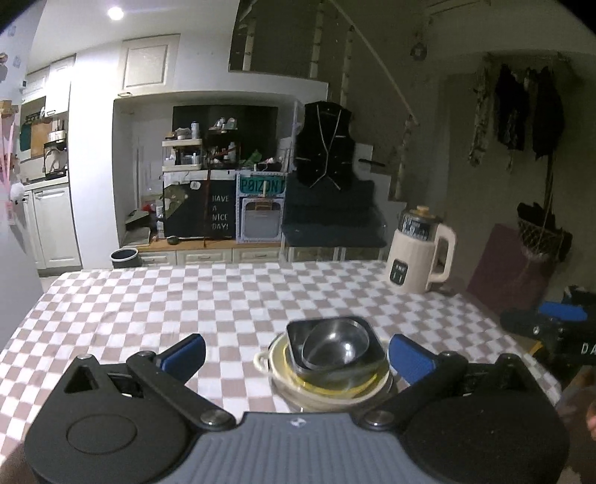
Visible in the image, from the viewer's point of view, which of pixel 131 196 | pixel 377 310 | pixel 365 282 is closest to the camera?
pixel 377 310

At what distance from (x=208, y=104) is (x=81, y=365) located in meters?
2.58

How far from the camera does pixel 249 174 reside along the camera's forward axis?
2086 mm

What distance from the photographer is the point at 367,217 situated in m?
2.40

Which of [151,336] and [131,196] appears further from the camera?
[131,196]

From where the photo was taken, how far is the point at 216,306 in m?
0.61

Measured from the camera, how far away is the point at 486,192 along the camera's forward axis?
2225 millimetres

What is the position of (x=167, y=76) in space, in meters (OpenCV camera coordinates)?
(-0.955, -1.438, 1.506)

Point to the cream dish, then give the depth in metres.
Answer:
(323, 400), 0.328 metres

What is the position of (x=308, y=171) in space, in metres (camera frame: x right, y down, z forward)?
(0.088, -0.802, 2.105)

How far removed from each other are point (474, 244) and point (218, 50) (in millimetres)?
2936

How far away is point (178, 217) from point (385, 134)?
1.94 m

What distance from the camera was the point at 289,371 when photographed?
0.36m

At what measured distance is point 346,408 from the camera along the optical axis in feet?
1.10

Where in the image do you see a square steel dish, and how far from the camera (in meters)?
(367, 337), 0.393 meters

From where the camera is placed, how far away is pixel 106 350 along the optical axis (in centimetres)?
42.7

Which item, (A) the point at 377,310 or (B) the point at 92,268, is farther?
(B) the point at 92,268

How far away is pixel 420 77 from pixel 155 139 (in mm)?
2616

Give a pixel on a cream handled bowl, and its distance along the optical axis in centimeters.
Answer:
(278, 367), 37.9 centimeters

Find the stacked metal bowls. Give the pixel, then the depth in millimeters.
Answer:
(335, 348), 390 millimeters

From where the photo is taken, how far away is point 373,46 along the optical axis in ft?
5.89

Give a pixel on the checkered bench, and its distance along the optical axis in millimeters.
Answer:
[186,298], 623 millimeters
